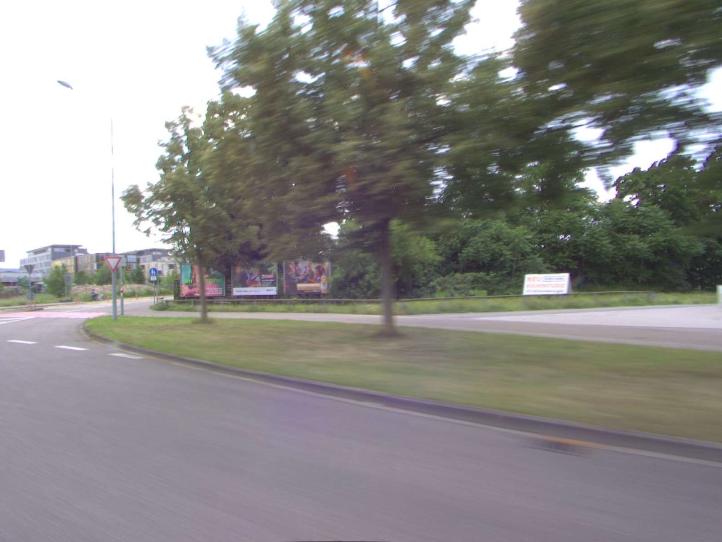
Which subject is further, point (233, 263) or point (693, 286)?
point (693, 286)

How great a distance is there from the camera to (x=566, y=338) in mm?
12764

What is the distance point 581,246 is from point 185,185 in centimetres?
3503

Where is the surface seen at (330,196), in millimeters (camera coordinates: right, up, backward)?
(-658, 1488, -9243)

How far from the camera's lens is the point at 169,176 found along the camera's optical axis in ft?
53.3

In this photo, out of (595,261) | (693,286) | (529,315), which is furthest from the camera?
(693,286)

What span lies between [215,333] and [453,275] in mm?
27940

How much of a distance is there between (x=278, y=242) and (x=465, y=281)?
22948 millimetres

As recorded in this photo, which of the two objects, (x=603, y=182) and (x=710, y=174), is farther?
(x=603, y=182)

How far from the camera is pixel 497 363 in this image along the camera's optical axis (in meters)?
9.26

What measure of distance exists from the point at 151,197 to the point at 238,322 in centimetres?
629

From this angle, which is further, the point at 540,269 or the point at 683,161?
the point at 540,269

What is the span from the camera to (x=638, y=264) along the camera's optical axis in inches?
1679

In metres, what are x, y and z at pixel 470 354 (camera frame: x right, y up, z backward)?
(2.55, -1.88, -10.53)

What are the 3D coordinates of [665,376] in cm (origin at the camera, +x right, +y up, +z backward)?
(536, -180, -811)

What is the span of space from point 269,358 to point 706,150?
920cm

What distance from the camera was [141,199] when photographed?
1754cm

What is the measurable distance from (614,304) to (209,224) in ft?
76.4

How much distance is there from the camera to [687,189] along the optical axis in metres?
8.99

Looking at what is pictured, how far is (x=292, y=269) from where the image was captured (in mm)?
35038

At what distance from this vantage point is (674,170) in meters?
8.83

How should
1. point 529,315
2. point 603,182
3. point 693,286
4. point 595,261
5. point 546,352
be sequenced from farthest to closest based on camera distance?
point 693,286
point 595,261
point 529,315
point 546,352
point 603,182

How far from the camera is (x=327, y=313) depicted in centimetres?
2318
